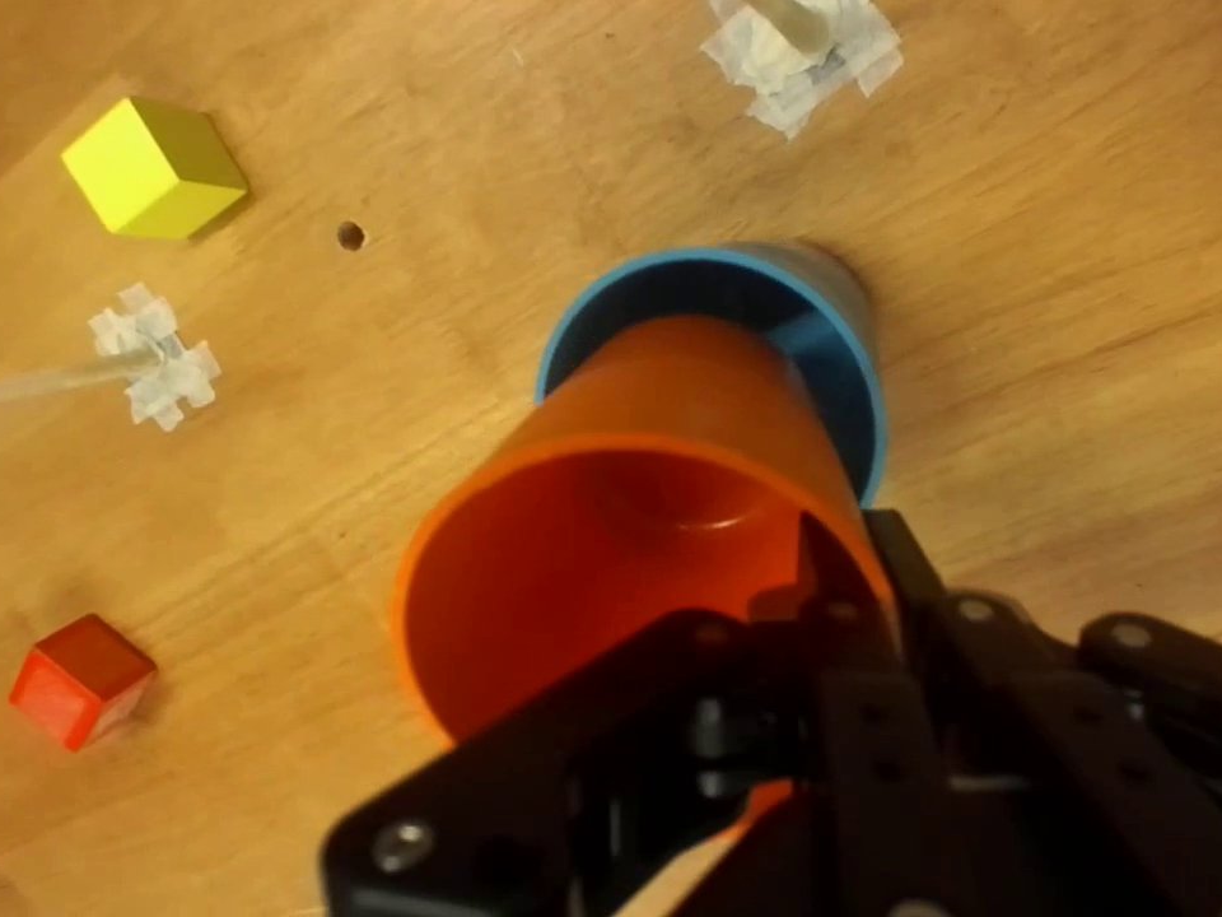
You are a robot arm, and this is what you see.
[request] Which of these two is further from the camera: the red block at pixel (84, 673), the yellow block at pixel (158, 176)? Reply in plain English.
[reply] Of the red block at pixel (84, 673) and the yellow block at pixel (158, 176), the more remote from the camera is the red block.
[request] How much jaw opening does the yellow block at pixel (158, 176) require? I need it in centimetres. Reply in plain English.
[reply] The width of the yellow block at pixel (158, 176) is 4.4 cm.
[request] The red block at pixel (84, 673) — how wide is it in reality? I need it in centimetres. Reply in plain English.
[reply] A grasp on the red block at pixel (84, 673) requires a jaw opening of about 4.6 cm.
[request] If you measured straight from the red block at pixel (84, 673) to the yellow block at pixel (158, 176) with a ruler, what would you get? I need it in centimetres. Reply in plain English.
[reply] The yellow block at pixel (158, 176) lies at a distance from the red block at pixel (84, 673) of about 21.0 cm.
